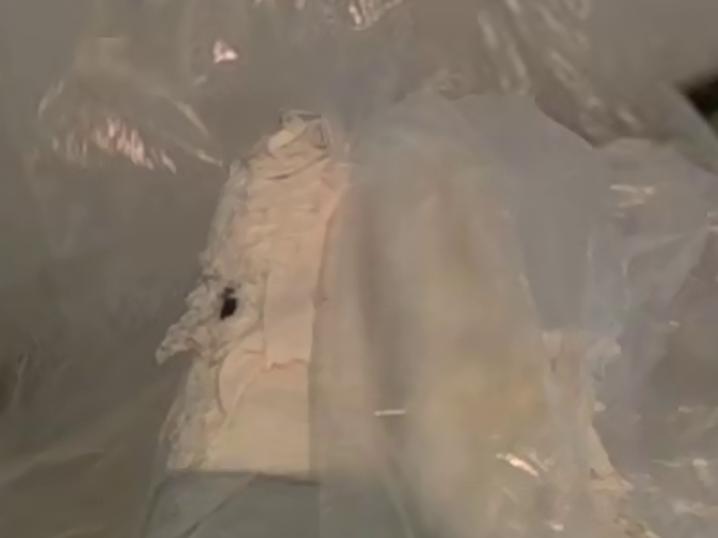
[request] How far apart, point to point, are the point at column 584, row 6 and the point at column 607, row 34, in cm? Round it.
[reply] 5
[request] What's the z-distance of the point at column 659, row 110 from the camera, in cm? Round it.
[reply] 106
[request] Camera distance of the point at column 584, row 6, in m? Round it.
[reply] 0.92
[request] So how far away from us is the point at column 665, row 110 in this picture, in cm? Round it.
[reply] 107
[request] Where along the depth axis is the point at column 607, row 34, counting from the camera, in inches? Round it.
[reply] 38
